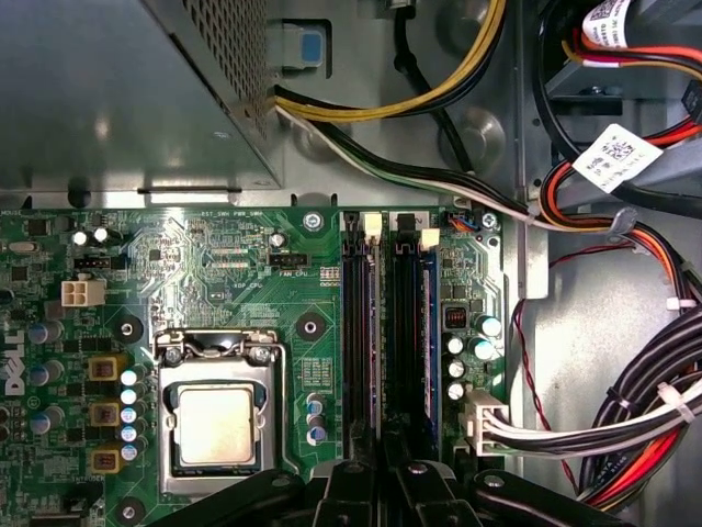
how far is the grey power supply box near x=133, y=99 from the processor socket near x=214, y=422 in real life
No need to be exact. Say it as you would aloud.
Thirteen centimetres.
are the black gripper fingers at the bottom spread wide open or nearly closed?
Nearly closed
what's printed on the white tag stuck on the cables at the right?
A QR-style square code
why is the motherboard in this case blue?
It isn't blue, the motherboard is green.
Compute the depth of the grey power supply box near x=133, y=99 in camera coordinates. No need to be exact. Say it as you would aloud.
Nine centimetres.
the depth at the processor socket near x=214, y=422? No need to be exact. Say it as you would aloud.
Seventeen centimetres.
